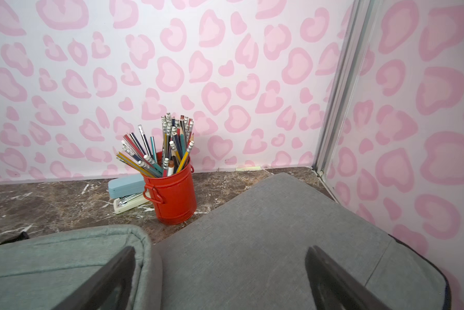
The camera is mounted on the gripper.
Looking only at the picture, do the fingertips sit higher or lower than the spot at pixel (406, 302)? Higher.
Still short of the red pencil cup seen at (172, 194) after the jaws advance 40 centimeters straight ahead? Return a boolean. False
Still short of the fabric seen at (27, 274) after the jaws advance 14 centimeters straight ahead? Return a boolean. False
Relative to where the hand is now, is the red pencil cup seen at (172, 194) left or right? Left.
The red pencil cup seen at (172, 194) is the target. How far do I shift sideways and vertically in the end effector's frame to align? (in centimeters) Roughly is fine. Left by 9 centimeters, down by 12 centimeters.
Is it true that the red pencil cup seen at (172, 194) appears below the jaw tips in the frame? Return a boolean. False.
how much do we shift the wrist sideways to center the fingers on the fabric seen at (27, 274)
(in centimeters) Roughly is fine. Left by 24 centimeters.
